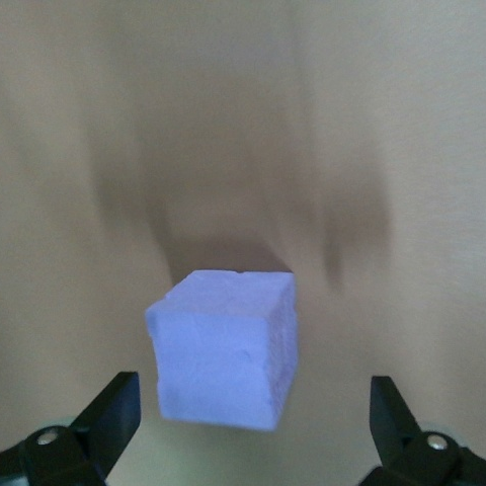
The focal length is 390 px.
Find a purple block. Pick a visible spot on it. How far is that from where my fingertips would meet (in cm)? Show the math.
Where the fingertips would meet: pixel (256, 395), depth ≈ 16.4 cm
Purple block: pixel (224, 328), depth ≈ 17.3 cm
Forward = object depth - fingertip depth = 17.3 - 16.4 = 0.9 cm
Right of the fingertips ≈ -1.4 cm
Down from the fingertips ≈ -2.6 cm
Distance = sqrt(forward^2 + right^2 + down^2) = sqrt(0.9^2 + (-1.4)^2 + (-2.6)^2) = 3.1 cm
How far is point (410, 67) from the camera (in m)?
0.179
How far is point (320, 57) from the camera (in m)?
0.187
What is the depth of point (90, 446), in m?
0.114
